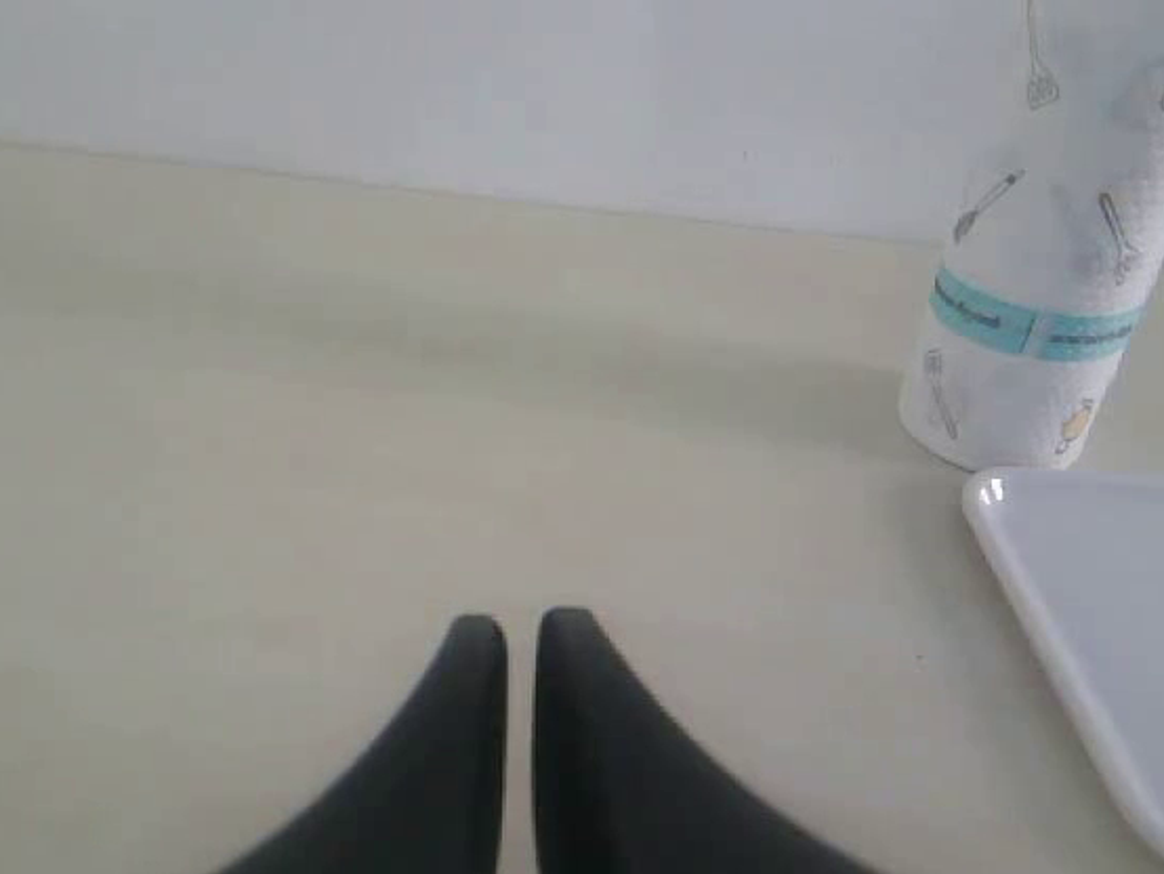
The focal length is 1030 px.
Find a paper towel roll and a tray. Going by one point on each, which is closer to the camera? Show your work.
Paper towel roll: pixel (1053, 295), depth ≈ 40.1 cm
Tray: pixel (1112, 631), depth ≈ 35.5 cm
Compare the depths: 35.5 < 40.1
Closer: tray
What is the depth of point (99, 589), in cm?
34.2
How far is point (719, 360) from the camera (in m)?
0.496
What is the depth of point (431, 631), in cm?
33.7
